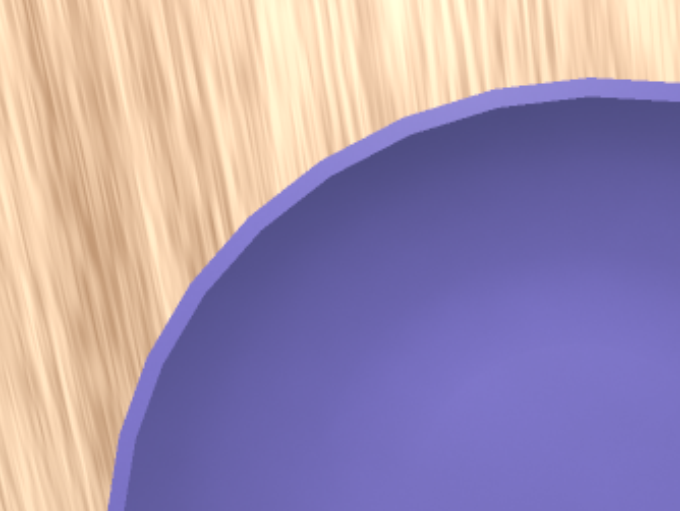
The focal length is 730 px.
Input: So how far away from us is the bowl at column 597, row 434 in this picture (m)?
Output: 0.154 meters
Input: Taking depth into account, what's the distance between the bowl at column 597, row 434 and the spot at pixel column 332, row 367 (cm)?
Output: 6.1 centimeters
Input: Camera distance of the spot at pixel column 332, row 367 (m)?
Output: 0.158 meters
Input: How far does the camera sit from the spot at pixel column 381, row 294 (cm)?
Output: 15.2 centimeters
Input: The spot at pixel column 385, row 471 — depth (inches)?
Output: 6.5 inches
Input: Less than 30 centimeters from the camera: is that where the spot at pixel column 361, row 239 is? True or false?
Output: True
